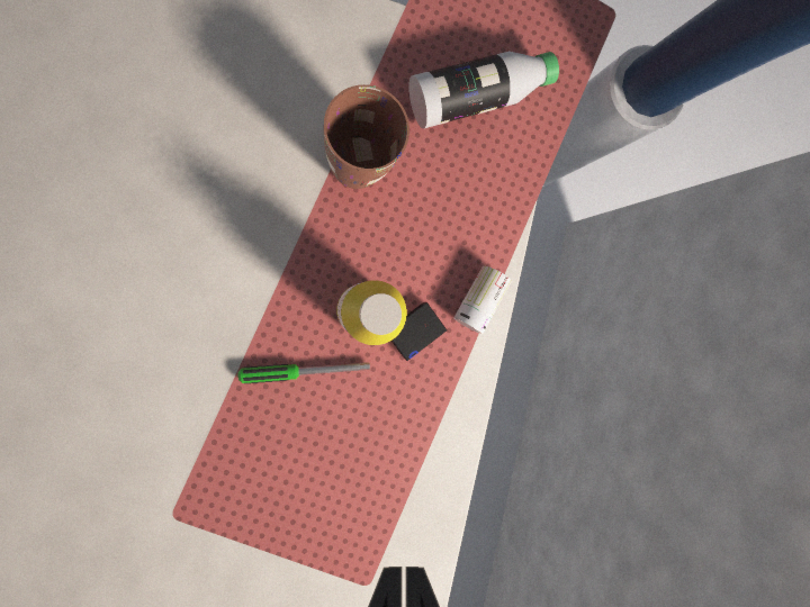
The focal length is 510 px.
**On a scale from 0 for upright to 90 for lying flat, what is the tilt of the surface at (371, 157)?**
90°

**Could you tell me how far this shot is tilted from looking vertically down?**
10°

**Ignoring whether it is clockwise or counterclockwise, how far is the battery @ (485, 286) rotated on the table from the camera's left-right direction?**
60°

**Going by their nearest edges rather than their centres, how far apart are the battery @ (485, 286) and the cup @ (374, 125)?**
0.133 m

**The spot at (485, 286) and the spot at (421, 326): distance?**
0.074 m

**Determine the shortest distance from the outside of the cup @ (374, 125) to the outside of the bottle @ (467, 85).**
0.042 m

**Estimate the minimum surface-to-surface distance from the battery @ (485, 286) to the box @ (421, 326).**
0.013 m

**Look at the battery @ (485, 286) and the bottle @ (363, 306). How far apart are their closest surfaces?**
0.063 m

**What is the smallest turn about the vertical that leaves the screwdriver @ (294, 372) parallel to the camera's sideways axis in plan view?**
3°

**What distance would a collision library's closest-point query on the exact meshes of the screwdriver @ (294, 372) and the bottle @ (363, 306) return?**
0.025 m

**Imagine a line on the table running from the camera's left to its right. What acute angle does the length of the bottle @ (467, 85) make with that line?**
18°

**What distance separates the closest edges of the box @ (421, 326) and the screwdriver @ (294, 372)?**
0.030 m

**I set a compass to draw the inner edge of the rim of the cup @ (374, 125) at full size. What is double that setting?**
0.064 m

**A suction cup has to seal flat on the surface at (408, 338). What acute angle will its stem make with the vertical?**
0°

